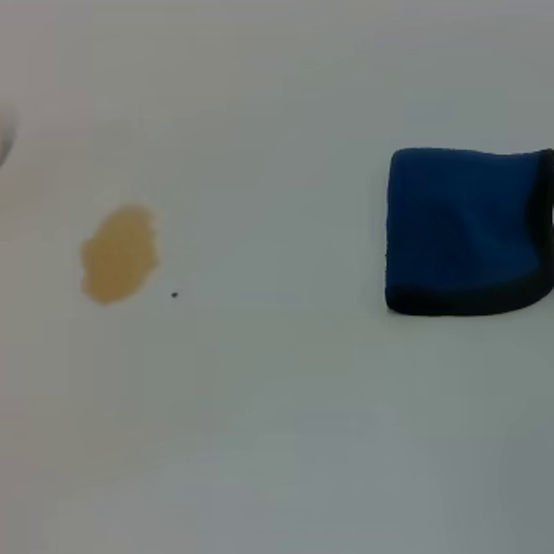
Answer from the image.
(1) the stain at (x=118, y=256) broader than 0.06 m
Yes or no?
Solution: no
